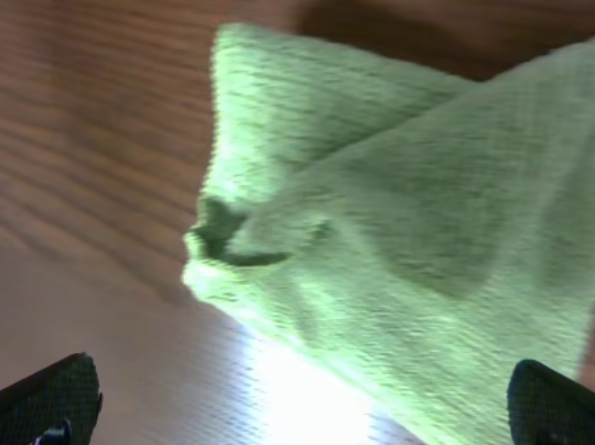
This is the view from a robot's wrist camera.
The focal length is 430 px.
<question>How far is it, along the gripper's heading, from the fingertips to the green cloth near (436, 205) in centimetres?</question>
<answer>3.0 centimetres</answer>
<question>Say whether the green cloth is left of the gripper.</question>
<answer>no</answer>
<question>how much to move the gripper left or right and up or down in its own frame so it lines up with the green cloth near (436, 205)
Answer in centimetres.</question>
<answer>3.5 centimetres to the right, 3.3 centimetres up</answer>
